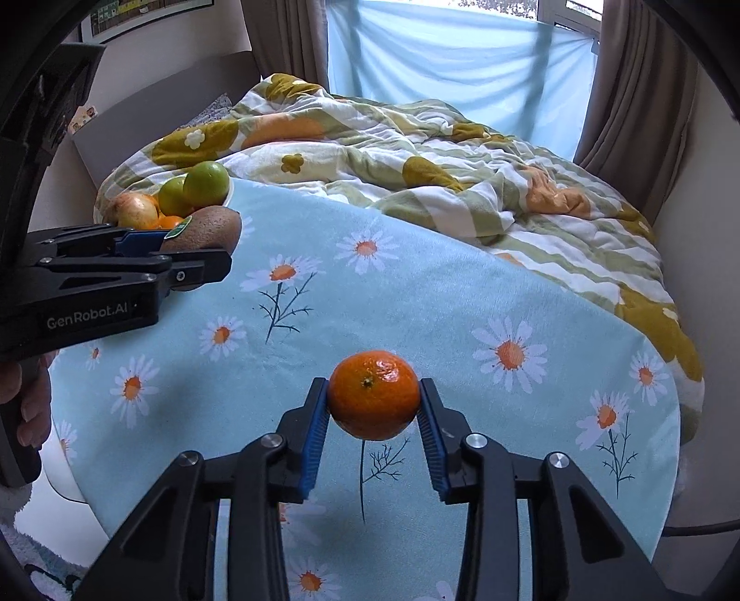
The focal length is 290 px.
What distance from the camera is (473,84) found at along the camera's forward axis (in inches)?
36.41

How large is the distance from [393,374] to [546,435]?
13.1cm

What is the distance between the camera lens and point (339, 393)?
0.103 m

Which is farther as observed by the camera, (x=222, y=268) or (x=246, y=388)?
(x=246, y=388)

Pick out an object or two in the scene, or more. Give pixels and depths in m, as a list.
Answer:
- small mandarin (373,395): 0.098 m

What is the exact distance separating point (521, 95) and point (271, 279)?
137.9 centimetres

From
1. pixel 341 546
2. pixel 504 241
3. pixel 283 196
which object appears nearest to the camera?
pixel 341 546

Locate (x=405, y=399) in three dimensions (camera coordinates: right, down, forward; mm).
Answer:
(13, 30, 100)

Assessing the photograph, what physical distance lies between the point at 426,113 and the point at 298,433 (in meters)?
1.158

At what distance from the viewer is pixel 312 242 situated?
252mm

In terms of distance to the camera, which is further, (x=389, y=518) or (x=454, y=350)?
(x=454, y=350)

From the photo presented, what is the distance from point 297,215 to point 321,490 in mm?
253

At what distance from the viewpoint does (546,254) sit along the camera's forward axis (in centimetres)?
49.4

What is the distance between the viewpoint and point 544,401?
0.537ft

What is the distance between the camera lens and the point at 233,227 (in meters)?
0.151

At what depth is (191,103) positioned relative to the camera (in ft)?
2.870

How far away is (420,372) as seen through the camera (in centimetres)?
18.1

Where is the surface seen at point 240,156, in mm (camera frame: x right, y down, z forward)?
(-375, -460, 665)
